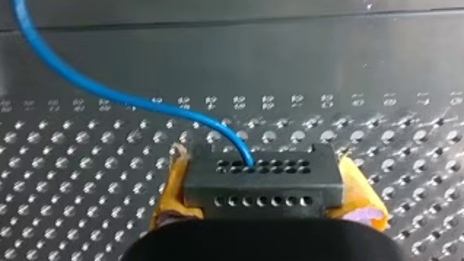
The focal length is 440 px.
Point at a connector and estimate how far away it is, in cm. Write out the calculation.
Location: (263, 178)
Edges: (184, 181), (342, 181)
Apparent size = 342 - 184 = 158 px
True size ≈ 4.2 cm
Depth = focal length · true size / apparent size = 440 · 4.2 / 158 = 11.7 cm
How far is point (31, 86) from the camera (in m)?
0.325
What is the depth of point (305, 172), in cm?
12.2
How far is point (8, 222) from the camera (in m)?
0.356
